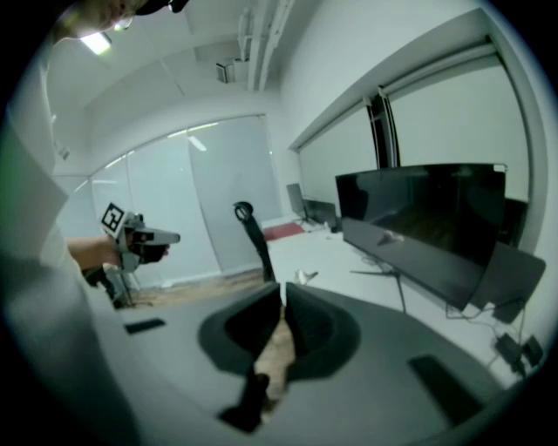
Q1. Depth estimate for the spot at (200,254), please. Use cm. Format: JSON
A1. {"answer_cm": 190.4}

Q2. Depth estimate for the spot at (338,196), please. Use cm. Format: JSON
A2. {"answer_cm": 63.7}

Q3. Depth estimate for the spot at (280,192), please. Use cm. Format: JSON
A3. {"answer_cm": 198.8}

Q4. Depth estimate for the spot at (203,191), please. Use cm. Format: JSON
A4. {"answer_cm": 175.5}

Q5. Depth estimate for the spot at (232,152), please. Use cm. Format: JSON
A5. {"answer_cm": 173.6}

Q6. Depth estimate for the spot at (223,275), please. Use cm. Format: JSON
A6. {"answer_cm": 200.2}

